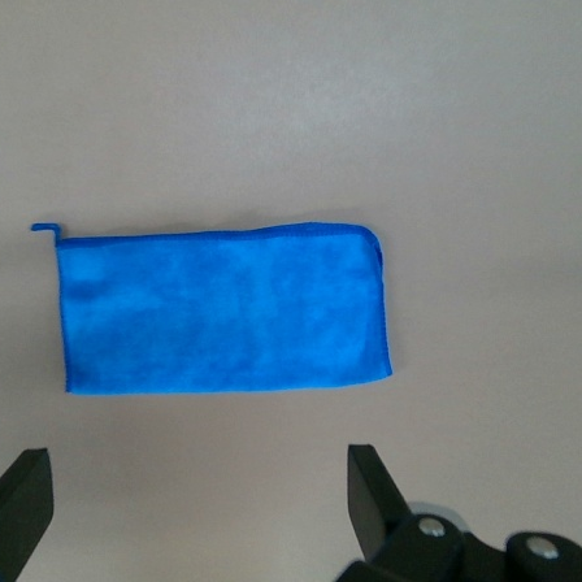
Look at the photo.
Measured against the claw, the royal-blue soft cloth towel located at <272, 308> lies right.
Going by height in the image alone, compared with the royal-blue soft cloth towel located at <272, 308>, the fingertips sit lower.
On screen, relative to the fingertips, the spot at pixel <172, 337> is higher.
